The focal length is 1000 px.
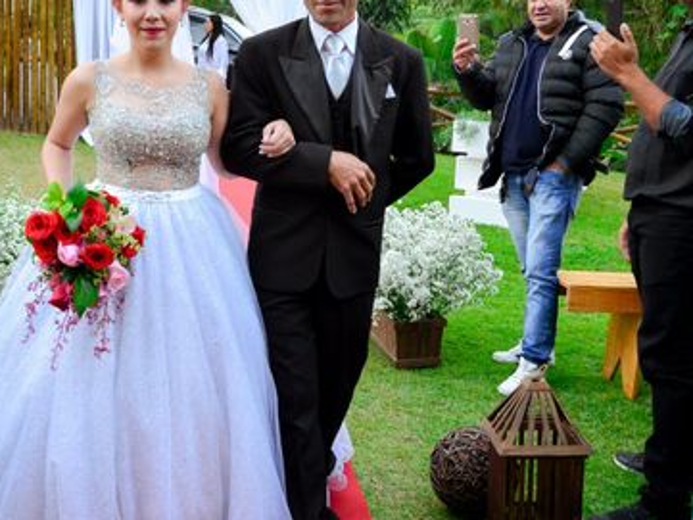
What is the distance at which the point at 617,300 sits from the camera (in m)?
5.52

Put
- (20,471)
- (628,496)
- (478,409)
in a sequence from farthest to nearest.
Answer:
1. (478,409)
2. (628,496)
3. (20,471)

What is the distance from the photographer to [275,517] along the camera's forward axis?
3.34m

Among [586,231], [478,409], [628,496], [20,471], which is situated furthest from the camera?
[586,231]

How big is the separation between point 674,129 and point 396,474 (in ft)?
6.42

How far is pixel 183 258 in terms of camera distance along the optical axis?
3406mm

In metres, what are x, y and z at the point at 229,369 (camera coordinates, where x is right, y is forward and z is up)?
(-0.39, 3.34, -0.36)

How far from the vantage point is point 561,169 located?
5.30 meters

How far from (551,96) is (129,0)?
2650 mm

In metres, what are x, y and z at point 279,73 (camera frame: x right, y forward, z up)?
(-0.23, 3.38, 0.64)

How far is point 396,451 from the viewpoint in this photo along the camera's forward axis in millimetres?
4752

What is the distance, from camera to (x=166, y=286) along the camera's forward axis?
3.34 metres

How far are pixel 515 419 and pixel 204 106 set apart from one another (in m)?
1.60

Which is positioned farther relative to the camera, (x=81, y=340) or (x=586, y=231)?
(x=586, y=231)

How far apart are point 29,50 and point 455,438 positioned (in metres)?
13.4

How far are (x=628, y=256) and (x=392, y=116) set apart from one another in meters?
1.20

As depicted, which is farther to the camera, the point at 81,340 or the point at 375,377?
the point at 375,377

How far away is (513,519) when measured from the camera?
146 inches

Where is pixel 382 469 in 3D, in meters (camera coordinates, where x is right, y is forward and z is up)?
(0.16, 4.57, -0.94)

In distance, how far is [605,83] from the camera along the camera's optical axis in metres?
5.28

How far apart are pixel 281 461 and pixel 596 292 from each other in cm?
261

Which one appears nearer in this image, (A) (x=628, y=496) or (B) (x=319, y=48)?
(B) (x=319, y=48)

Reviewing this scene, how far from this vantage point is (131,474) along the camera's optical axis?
320cm
